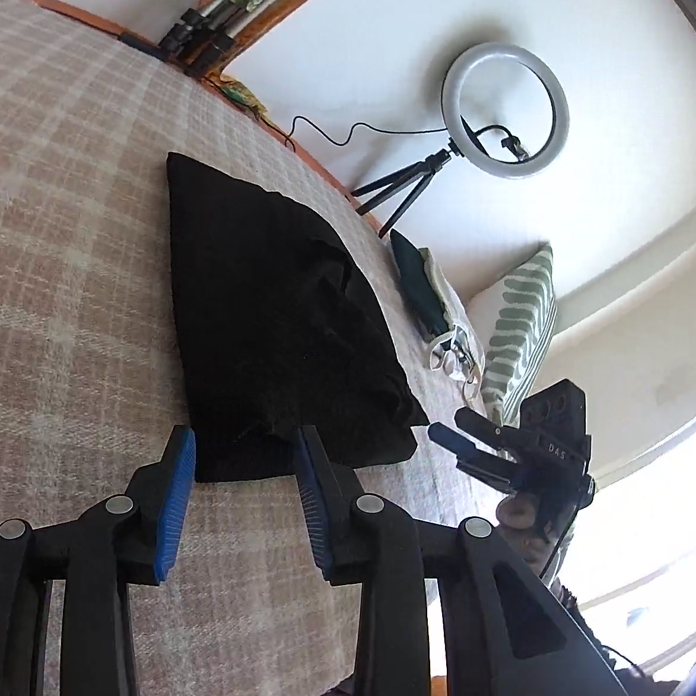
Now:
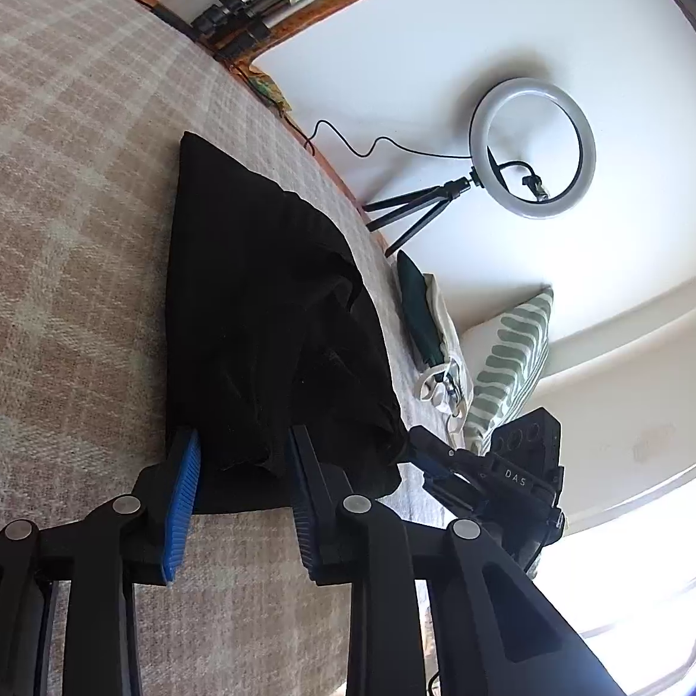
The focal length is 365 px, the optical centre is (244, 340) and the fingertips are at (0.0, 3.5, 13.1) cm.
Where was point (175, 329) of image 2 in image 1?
[186, 326]
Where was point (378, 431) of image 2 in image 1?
[386, 398]
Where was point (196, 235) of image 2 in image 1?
[193, 245]
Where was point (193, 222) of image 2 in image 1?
[189, 233]
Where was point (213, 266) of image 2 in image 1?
[212, 269]
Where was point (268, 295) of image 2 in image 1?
[264, 289]
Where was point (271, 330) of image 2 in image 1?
[270, 319]
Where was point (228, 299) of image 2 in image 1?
[229, 296]
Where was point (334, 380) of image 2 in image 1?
[338, 356]
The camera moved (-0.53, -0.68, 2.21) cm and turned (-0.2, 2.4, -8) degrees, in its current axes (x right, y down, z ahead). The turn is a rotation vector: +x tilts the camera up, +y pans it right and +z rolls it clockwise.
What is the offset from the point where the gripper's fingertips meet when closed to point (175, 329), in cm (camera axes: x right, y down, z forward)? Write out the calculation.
Same point in image 1: (186, 326)
Lens distortion: small
With the camera's turn undone = (186, 326) rotated by (0.2, -2.4, 8) degrees = (173, 316)
Shift in y = 316 - 329 = -13 px
Pixels from centre = 316 - 340 = -24 px
Depth = (focal length · move down - pixels from centre · move ahead) / shift = (365 · (-0.68) - (-24) · 2.21) / (-13) = (-248.2 - (-53.04)) / (-13) = -195.16 / (-13) = 15.0 cm
Right of the camera = (x - centre x) · depth / focal length = (175 - 244) · 15.0 / 365 = -2.8 cm
Down from the camera = (y - centre y) · depth / focal length = (329 - 340) · 15.0 / 365 = -0.5 cm
Offset = (right, down, depth) - fingertips = (-2.8, -0.5, 15.0) - (0.0, 3.5, 13.1) = (-2.8, -4.0, 1.9) cm
Between the fingers? no
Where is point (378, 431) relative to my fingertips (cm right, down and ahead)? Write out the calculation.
Same point in image 1: (386, 398)
Lens distortion: small
With the camera's turn undone = (386, 398) rotated by (0.2, -2.4, 8) degrees = (359, 414)
Shift in x = 359 - 378 = -19 px
Pixels from centre = 359 - 244 = 115 px
Depth = (focal length · move right - pixels from centre · move ahead) / shift = (365 · (-0.53) - 115 · 2.21) / (-19) = (-193.45 - 254.15) / (-19) = -447.6 / (-19) = 23.6 cm
Right of the camera ≈ 9.2 cm
Down from the camera ≈ 6.3 cm
Offset = (right, down, depth) - fingertips = (9.2, 6.3, 23.6) - (0.0, 3.5, 13.1) = (9.2, 2.8, 10.5) cm
Between the fingers? no
